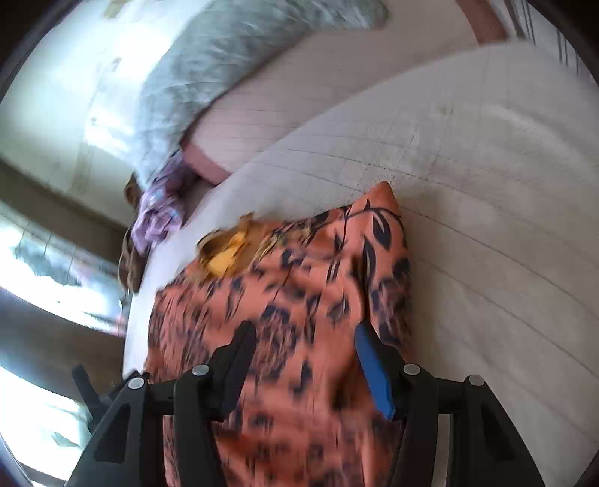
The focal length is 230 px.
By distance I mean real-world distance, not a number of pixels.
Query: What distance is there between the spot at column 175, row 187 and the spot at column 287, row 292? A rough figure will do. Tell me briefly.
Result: ~50cm
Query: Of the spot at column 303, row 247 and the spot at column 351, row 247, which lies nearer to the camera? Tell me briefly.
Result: The spot at column 351, row 247 sits closer.
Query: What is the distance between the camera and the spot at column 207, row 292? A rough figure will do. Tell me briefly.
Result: 27cm from the camera.
